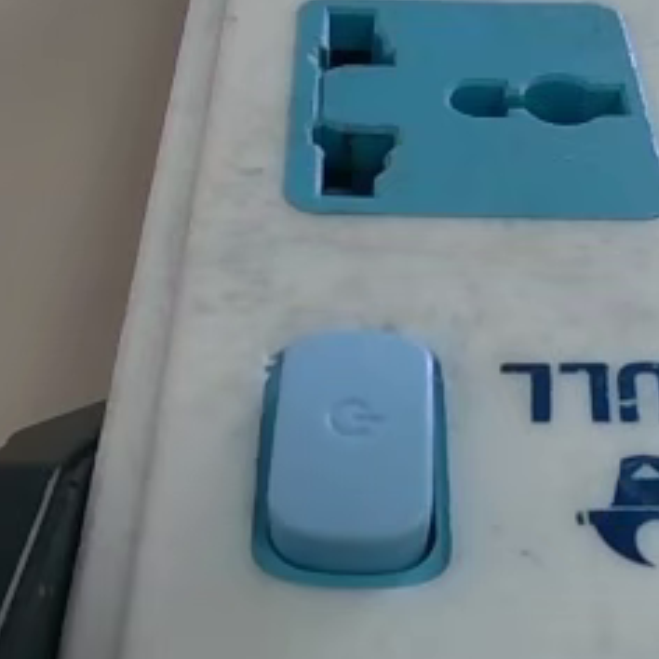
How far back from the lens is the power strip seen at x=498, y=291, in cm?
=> Maybe 8.7 cm.
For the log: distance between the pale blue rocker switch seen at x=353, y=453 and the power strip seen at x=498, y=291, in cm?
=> About 2.1 cm apart.
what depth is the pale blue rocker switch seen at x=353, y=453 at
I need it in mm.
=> Estimated at 73 mm.
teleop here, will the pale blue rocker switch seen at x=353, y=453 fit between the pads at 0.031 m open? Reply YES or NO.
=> YES.
